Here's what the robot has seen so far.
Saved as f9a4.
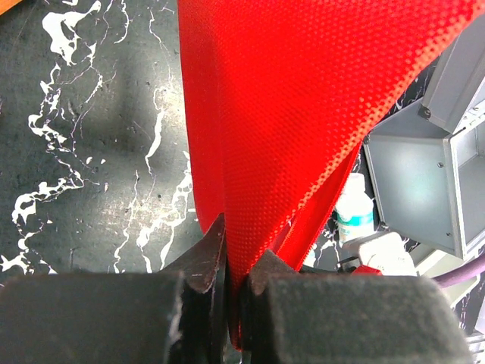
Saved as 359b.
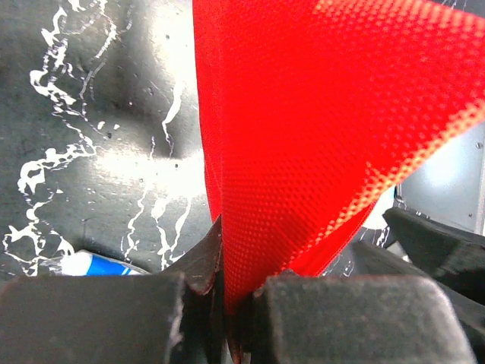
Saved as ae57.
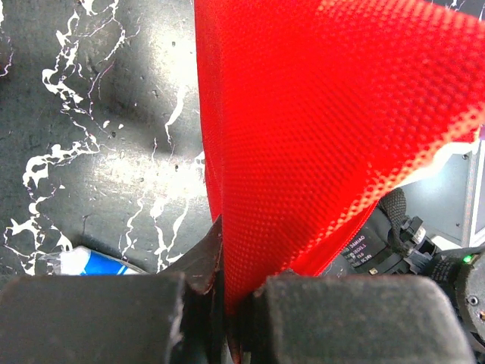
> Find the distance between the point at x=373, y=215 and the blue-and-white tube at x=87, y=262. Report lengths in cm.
23.3 centimetres
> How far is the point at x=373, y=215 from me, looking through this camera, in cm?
21.4 centimetres
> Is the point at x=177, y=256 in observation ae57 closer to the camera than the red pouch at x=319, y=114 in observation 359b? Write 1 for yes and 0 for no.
0
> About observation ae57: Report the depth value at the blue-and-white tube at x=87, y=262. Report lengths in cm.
25.0 centimetres
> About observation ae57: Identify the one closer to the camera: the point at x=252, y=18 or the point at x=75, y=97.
the point at x=252, y=18
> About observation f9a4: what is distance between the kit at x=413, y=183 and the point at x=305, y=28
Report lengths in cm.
35.4 centimetres
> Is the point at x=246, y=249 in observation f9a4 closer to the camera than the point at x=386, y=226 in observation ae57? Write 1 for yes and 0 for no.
1
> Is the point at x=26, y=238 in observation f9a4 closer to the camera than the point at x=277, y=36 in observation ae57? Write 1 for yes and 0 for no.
0
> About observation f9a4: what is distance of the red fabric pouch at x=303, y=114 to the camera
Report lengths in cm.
6.4 centimetres
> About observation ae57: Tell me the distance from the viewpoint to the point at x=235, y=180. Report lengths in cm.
7.4 centimetres
